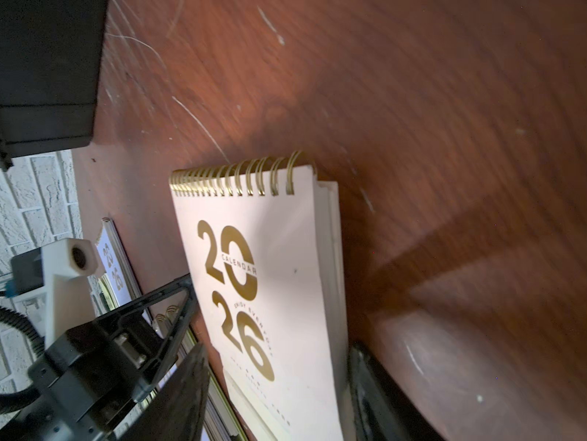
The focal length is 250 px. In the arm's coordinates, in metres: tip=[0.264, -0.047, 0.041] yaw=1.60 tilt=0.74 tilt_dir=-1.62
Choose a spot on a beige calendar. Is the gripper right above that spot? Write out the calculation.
Beige calendar: pixel (256, 210)
Going straight down, the gripper lands at: (304, 335)
Gap right in the image ≈ -0.029 m
Gap up in the image ≈ 0.045 m
Image right, in the arm's axes = (cos(yaw), sin(yaw)) = (cos(1.60), sin(1.60)) = (-0.029, 1.000)
Image up, in the arm's axes = (-sin(yaw), cos(yaw)) = (-1.000, -0.029)
Move = gap right · image right + gap up · image up = -0.029 · (-0.029, 1.000) + 0.045 · (-1.000, -0.029) = (-0.044, -0.030) m
New position = tip + move = (0.264, -0.047) + (-0.044, -0.030) = (0.220, -0.077) m
Distance to move = √((-0.044)² + (-0.030)²) = 0.053 m
Lined up (within 0.02 m)? 0.053 ≥ 0.02, so no
